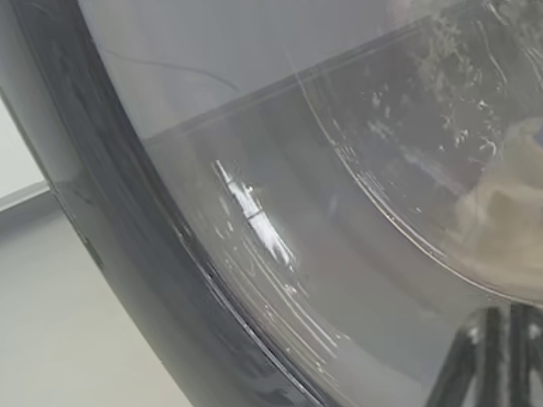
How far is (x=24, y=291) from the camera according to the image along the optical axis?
43.92 inches

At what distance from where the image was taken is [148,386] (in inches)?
34.70

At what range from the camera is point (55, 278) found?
1.13m

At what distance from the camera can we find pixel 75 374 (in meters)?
0.93

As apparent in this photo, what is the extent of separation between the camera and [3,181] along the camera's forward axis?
1272 mm
